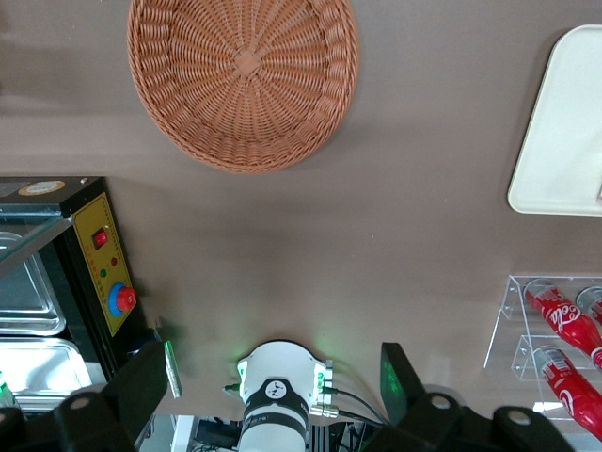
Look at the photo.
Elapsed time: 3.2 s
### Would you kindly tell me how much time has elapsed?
The elapsed time is 3.2 s.

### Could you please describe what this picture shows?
A round woven basket, a white tray, red bottles in a clear rack and a black machine with a yellow control panel are arranged around a plain surface, with a white robot part and dark gripper fingers at the bottom.

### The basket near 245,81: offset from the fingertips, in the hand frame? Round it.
7 cm left, 20 cm up and 39 cm forward from the fingertips.

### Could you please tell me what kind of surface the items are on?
They are on a plain, smooth, greyish-brown surface.

